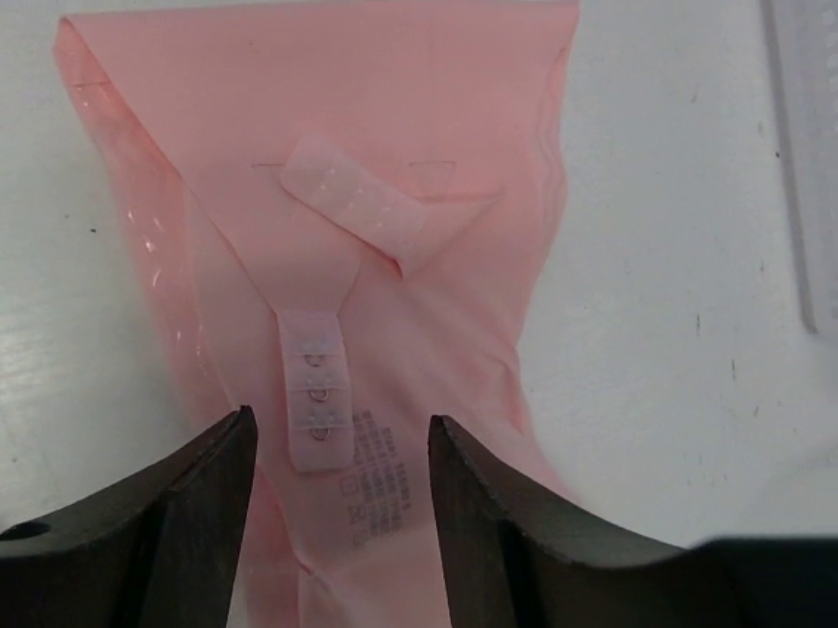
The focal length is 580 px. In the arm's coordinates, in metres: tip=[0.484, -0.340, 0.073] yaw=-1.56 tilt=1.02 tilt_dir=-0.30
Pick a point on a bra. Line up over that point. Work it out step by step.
Bra: pixel (387, 145)
Going straight down, the gripper lands at: (317, 421)
Error right in the picture ≈ 0.029 m
Error up in the picture ≈ 0.091 m
Picture right, in the arm's axes = (cos(yaw), sin(yaw)) = (cos(-1.56), sin(-1.56)) = (0.011, -1.000)
Picture up, in the arm's axes = (-sin(yaw), cos(yaw)) = (1.000, 0.011)
Move = error right × picture right + error up × picture up = 0.029 × (0.011, -1.000) + 0.091 × (1.000, 0.011) = (0.091, -0.028) m
Target = tip + move = (0.484, -0.340) + (0.091, -0.028) = (0.575, -0.368) m
Length of the move = √(0.091² + (-0.028)²) = 0.095 m
Lined up before moving (within 0.02 m)? 0.095 ≥ 0.02, so no
